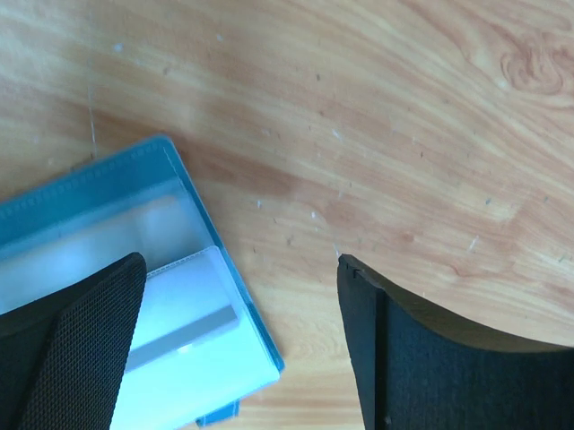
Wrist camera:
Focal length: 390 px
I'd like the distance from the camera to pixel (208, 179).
about 16.2 centimetres
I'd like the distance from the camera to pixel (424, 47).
about 16.8 centimetres
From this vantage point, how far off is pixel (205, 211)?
about 16.8 centimetres
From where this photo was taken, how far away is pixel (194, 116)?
about 14.7 centimetres
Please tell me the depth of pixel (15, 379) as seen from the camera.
about 6.5 centimetres
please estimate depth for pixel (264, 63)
about 14.7 centimetres
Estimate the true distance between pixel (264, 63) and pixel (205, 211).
about 6.6 centimetres
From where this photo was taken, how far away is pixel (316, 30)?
about 14.8 centimetres
